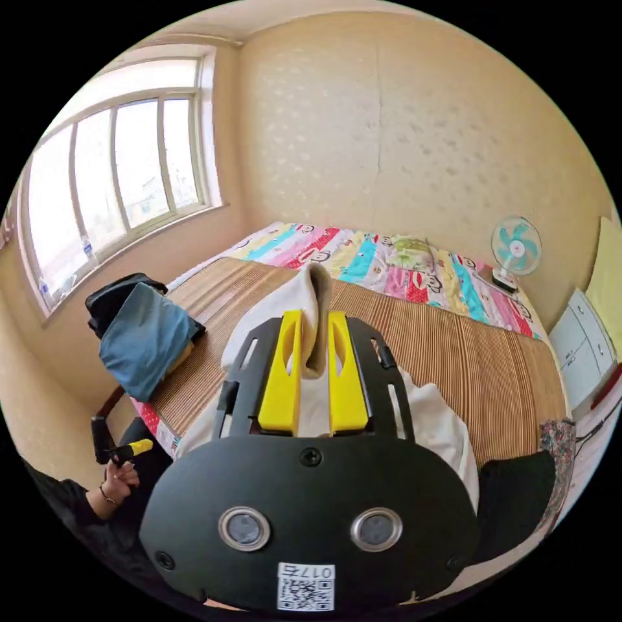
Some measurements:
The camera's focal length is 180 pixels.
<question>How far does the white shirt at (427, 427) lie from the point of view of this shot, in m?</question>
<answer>roughly 0.357 m</answer>
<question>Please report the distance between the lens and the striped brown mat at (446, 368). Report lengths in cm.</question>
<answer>roughly 49.6 cm</answer>
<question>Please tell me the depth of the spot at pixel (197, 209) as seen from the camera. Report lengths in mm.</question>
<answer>roughly 1433 mm</answer>
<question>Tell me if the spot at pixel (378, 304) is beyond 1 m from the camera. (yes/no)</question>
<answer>no</answer>
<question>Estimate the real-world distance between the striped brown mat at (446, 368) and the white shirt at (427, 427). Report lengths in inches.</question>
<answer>roughly 9.2 in</answer>
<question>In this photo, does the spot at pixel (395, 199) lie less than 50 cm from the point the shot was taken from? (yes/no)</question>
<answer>no</answer>
